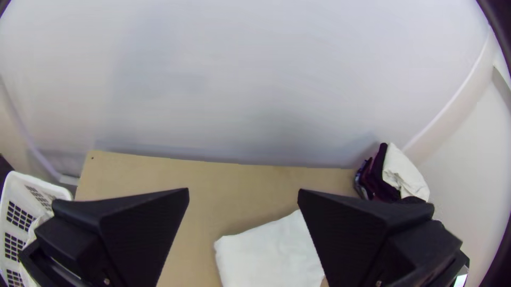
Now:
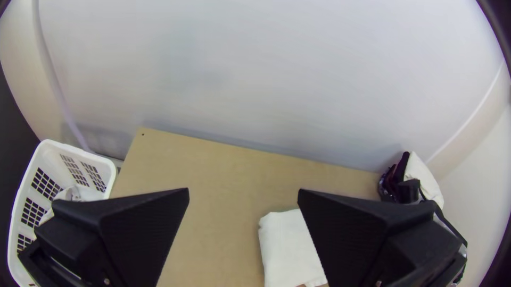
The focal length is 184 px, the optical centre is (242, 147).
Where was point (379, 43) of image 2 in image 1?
[342, 26]
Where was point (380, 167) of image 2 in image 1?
[354, 161]
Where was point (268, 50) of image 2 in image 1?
[202, 50]
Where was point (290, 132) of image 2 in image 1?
[246, 137]
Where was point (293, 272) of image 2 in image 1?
out of view
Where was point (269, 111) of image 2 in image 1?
[216, 118]
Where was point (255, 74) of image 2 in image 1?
[191, 80]
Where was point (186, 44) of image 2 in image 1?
[112, 58]
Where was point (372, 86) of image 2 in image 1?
[337, 77]
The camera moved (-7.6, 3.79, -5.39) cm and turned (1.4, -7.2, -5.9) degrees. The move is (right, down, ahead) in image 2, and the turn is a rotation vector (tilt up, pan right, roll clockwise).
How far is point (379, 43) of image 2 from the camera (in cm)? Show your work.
Match in image 1: (342, 26)
Lens distortion: too large to triangulate
Depth ≈ 29.8 cm
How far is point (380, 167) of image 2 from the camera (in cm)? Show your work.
Match in image 1: (354, 161)
Lens distortion: too large to triangulate
Depth ≈ 72.4 cm
